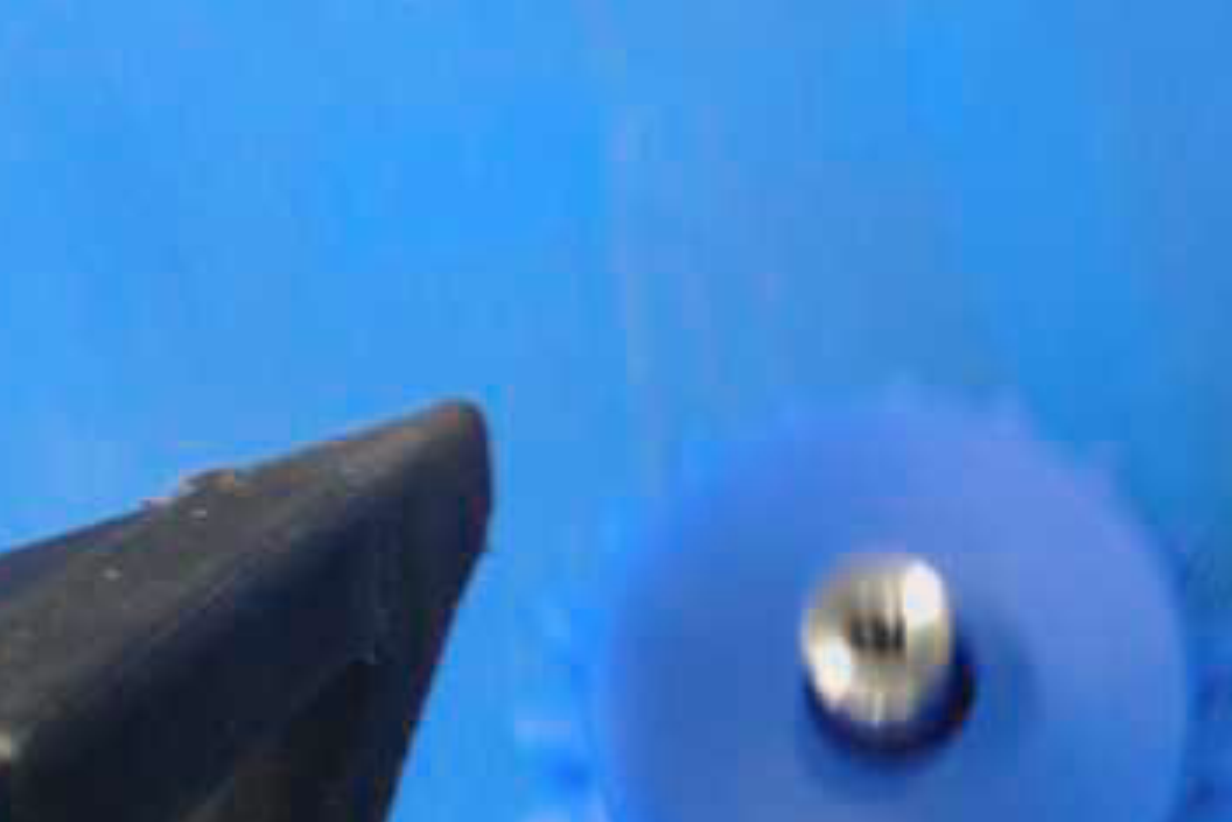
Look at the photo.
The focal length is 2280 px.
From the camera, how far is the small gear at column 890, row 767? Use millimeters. 176 mm.
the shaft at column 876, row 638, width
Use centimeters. Around 1.2 cm across.
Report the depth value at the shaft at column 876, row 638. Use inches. 7.0 in or so.
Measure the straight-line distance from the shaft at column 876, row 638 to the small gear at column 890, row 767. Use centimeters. 1.0 cm
